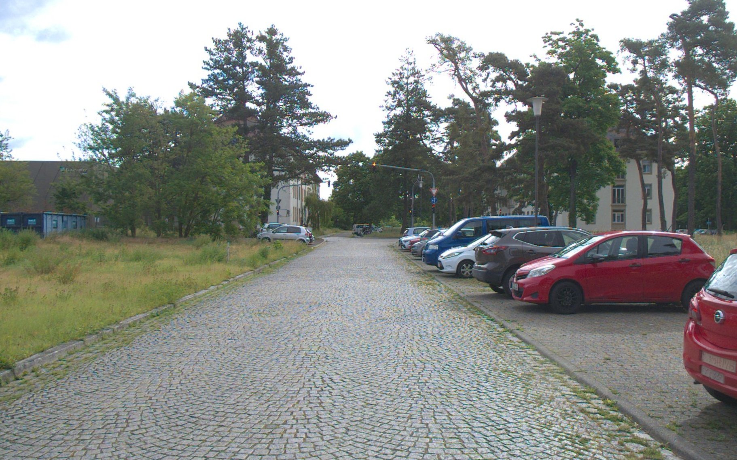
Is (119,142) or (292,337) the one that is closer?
(292,337)

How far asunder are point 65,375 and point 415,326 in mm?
4997

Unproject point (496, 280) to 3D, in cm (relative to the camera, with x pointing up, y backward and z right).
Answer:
(-110, -1487, 291)

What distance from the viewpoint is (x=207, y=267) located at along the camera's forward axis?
21426 mm

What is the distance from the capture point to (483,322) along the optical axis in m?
11.3

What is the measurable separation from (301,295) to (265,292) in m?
1.46

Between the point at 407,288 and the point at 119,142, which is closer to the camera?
the point at 407,288

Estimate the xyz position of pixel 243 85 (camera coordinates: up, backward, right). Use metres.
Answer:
(14.15, -67.08, -12.83)

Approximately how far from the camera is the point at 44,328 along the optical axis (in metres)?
8.75

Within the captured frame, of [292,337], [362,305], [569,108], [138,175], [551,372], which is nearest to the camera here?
[551,372]

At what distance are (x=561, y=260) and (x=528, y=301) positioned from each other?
973 millimetres

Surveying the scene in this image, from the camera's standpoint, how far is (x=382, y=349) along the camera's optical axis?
823 centimetres

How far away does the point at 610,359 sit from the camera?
7.96m

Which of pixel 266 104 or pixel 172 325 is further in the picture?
pixel 266 104

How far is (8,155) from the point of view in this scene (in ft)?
234

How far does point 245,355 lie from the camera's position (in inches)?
307

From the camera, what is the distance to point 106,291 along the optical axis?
1402 cm

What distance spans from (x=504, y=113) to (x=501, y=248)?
3384 centimetres

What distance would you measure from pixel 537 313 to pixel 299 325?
15.6ft

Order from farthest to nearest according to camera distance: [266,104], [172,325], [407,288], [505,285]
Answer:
[266,104]
[407,288]
[505,285]
[172,325]

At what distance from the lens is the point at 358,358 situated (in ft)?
25.3

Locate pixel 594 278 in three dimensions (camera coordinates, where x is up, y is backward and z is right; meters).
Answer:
(-0.87, -12.16, 4.21)

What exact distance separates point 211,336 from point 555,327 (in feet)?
17.6
